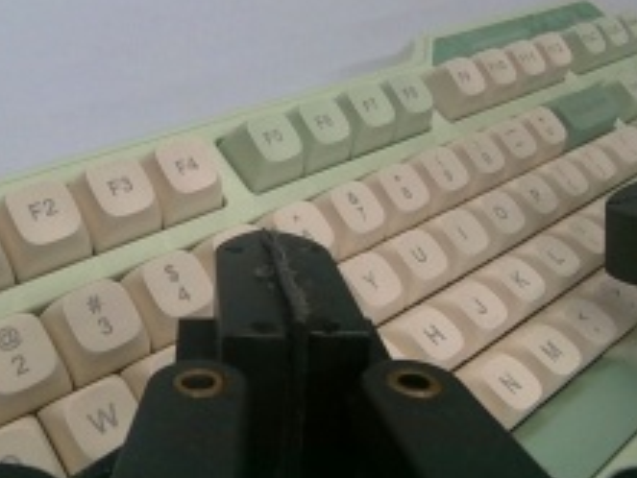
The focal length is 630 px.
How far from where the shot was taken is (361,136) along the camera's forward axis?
7.44 inches

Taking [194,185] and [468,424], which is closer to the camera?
[468,424]

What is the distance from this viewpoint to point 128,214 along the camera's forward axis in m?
0.14

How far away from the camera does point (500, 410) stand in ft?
0.50

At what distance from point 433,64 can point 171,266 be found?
0.471 feet

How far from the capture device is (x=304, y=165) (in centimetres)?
17.8

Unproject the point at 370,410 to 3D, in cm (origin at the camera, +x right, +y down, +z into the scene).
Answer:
(0.6, 1.9, 7.2)

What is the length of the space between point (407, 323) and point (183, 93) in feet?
0.41

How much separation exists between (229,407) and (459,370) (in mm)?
105

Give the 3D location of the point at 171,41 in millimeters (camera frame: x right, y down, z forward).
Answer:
(-58, -78, 244)

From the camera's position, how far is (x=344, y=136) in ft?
0.60

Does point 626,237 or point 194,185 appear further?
point 626,237

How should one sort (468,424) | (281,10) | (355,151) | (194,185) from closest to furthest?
(468,424) < (194,185) < (355,151) < (281,10)

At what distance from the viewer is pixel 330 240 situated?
160 mm

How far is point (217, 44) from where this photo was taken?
10.00 inches

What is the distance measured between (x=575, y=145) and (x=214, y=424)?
20.7cm

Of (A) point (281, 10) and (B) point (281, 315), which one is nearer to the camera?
(B) point (281, 315)

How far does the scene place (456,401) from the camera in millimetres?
73

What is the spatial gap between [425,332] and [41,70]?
0.15m

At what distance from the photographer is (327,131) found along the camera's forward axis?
0.18 meters

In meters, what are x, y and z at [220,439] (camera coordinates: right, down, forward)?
(-0.010, 0.020, 0.062)

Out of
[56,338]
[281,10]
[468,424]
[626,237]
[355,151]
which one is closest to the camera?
[468,424]
